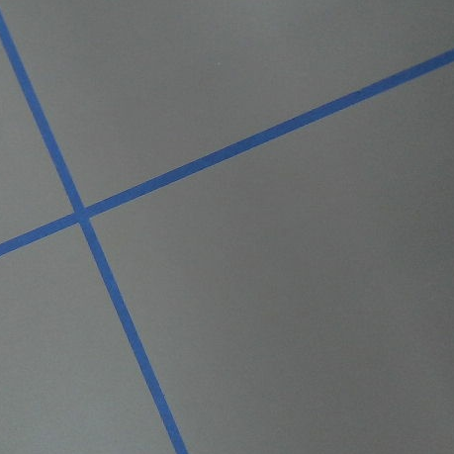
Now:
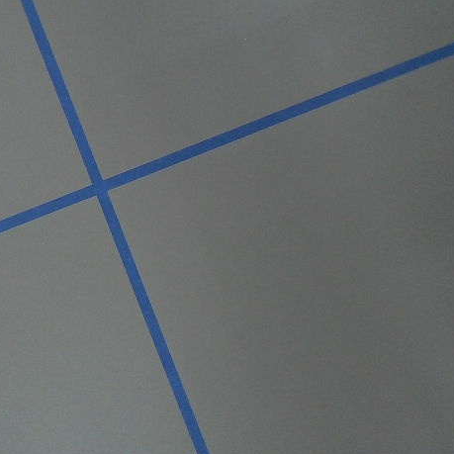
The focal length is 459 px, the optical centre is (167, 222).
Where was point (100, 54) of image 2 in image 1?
[78, 84]
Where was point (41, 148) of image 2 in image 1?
[24, 178]
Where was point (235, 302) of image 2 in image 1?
[218, 324]
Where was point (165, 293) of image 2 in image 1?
[148, 316]
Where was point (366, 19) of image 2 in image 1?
[344, 36]
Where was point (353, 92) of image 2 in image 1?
[332, 112]
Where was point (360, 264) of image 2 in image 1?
[342, 285]
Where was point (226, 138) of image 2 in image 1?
[204, 163]
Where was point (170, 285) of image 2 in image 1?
[153, 309]
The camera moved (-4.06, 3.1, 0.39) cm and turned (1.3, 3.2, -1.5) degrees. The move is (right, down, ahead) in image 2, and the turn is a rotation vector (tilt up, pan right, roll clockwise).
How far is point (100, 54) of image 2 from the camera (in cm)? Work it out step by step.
Same point in image 1: (78, 84)
Lens distortion: small
Without the rotation = (78, 84) rotated by (-1.3, -3.2, 1.5) degrees = (55, 91)
Parallax in x = 55 - 100 = -45 px
Pixels from centre = 55 - 167 = -112 px
Depth = (focal length * move right - pixels from centre * move ahead) / parallax = (459 * (-4.06) - (-112) * 0.39) / (-45) = (-1863.54 - (-43.68)) / (-45) = -1819.86 / (-45) = 40.4 cm
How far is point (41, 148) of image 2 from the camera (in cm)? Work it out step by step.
Same point in image 1: (24, 178)
Lens distortion: small
Without the rotation = (24, 178) rotated by (-1.3, -3.2, 1.5) degrees = (-3, 184)
Parallax in x = -3 - 41 = -44 px
Pixels from centre = -3 - 167 = -170 px
Depth = (focal length * move right - pixels from centre * move ahead) / parallax = (459 * (-4.06) - (-170) * 0.39) / (-44) = (-1863.54 - (-66.3)) / (-44) = -1797.24 / (-44) = 40.8 cm
